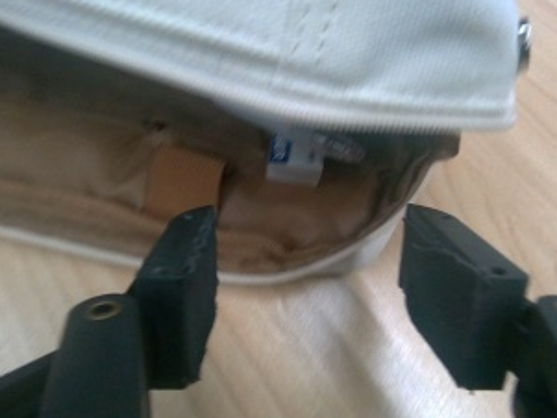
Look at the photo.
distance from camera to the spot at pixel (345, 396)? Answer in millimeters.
around 120 millimetres
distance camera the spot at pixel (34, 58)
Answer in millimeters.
around 162 millimetres
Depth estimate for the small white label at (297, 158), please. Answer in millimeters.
around 135 millimetres
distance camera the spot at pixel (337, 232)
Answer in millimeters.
around 135 millimetres
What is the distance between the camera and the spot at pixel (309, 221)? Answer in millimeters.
around 137 millimetres
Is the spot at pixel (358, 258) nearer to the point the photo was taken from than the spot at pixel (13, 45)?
yes
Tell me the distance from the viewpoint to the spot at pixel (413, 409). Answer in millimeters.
around 119 millimetres
